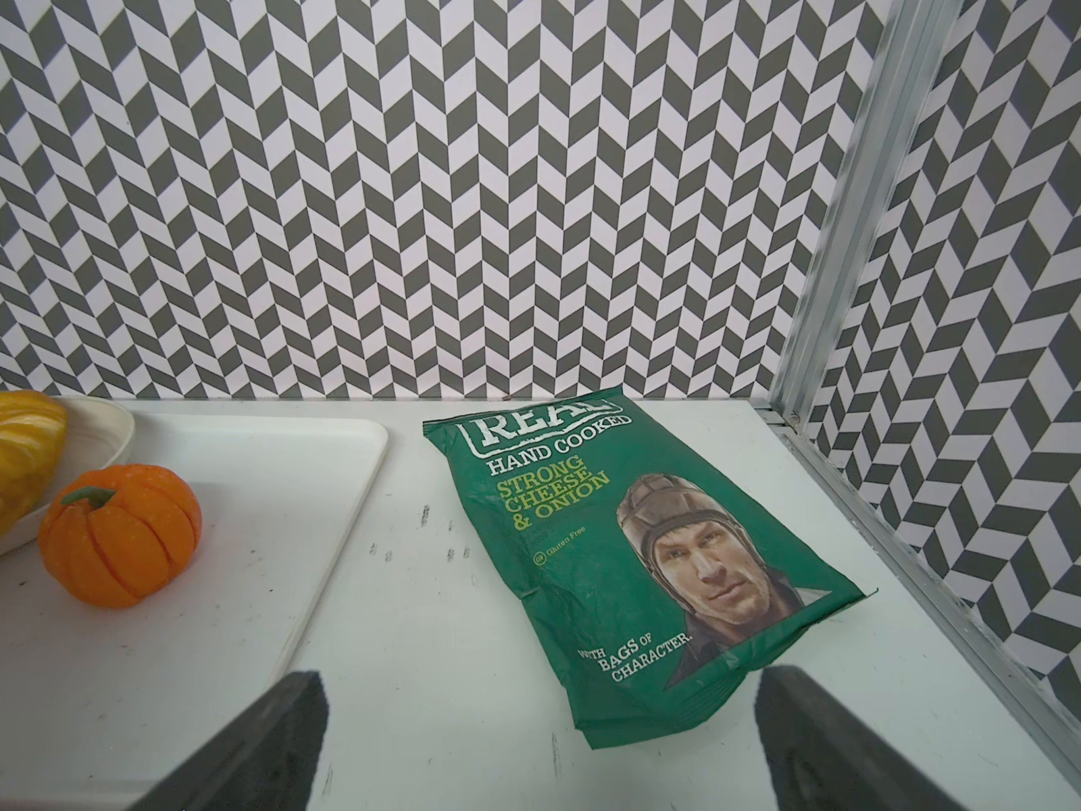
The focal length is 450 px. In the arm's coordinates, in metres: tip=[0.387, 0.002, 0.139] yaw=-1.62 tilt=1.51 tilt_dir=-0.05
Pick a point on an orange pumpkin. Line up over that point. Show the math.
Orange pumpkin: pixel (120, 534)
Going straight down, the gripper lands: below the picture
Offset right in the picture ≈ -0.213 m
Offset up in the picture ≈ 0.123 m
Picture right, in the arm's axes = (cos(yaw), sin(yaw)) = (cos(-1.62), sin(-1.62)) = (-0.049, -0.999)
Picture up, in the arm's axes = (-sin(yaw), cos(yaw)) = (0.999, -0.049)
Move = offset right · picture right + offset up · picture up = -0.213 · (-0.049, -0.999) + 0.123 · (0.999, -0.049) = (0.133, 0.207) m
Target = tip + move = (0.387, 0.002) + (0.133, 0.207) = (0.520, 0.209) m
Length of the move = √(0.133² + 0.207²) = 0.246 m
Lined up already (within 0.02 m)? 0.246 ≥ 0.02, so no
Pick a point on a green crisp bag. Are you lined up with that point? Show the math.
Green crisp bag: pixel (640, 548)
Going straight down, the gripper lands: below the picture
Offset right in the picture ≈ 0.070 m
Offset up in the picture ≈ 0.138 m
Picture right, in the arm's axes = (cos(yaw), sin(yaw)) = (cos(-1.62), sin(-1.62)) = (-0.049, -0.999)
Picture up, in the arm's axes = (-sin(yaw), cos(yaw)) = (0.999, -0.049)
Move = offset right · picture right + offset up · picture up = 0.070 · (-0.049, -0.999) + 0.138 · (0.999, -0.049) = (0.134, -0.077) m
Target = tip + move = (0.387, 0.002) + (0.134, -0.077) = (0.521, -0.075) m
Length of the move = √(0.134² + (-0.077)²) = 0.155 m
Lined up (within 0.02 m)? 0.155 ≥ 0.02, so no
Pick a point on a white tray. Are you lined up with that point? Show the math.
White tray: pixel (253, 477)
Going straight down, the gripper lands: below the picture
Offset right in the picture ≈ -0.211 m
Offset up in the picture ≈ 0.233 m
Picture right, in the arm's axes = (cos(yaw), sin(yaw)) = (cos(-1.62), sin(-1.62)) = (-0.049, -0.999)
Picture up, in the arm's axes = (-sin(yaw), cos(yaw)) = (0.999, -0.049)
Move = offset right · picture right + offset up · picture up = -0.211 · (-0.049, -0.999) + 0.233 · (0.999, -0.049) = (0.243, 0.199) m
Target = tip + move = (0.387, 0.002) + (0.243, 0.199) = (0.630, 0.201) m
Length of the move = √(0.243² + 0.199²) = 0.314 m
Lined up (within 0.02 m)? 0.314 ≥ 0.02, so no
